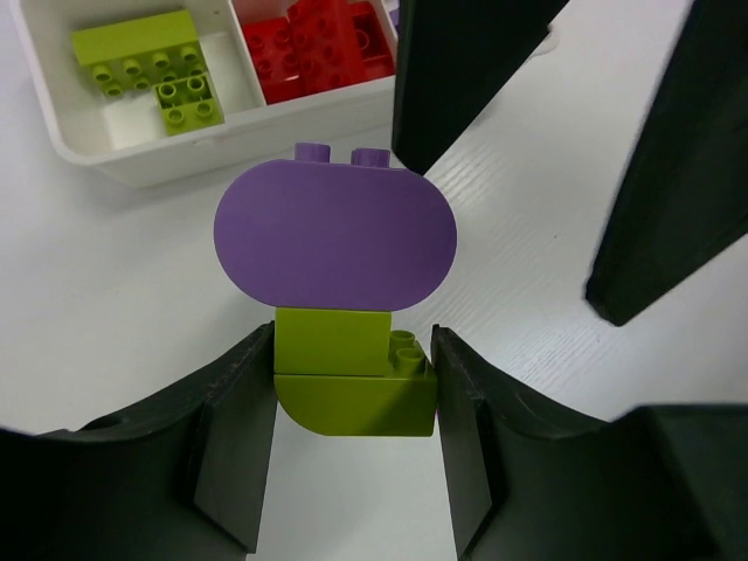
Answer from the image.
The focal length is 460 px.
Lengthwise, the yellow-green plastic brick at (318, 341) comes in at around 3.1 centimetres.
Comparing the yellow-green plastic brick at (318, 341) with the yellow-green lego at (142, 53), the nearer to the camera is the yellow-green plastic brick.
